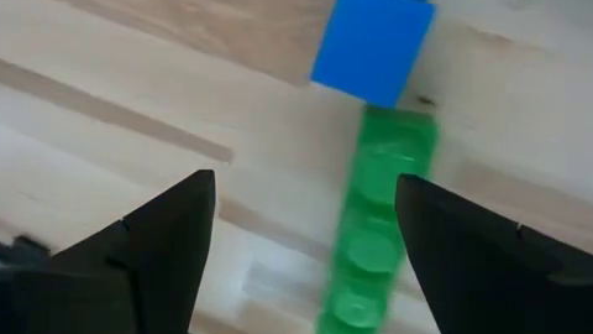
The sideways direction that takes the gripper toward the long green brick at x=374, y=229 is right.
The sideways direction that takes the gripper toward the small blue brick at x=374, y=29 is right.
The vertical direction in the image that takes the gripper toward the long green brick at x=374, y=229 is down.
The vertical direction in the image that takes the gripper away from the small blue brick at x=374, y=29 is down.
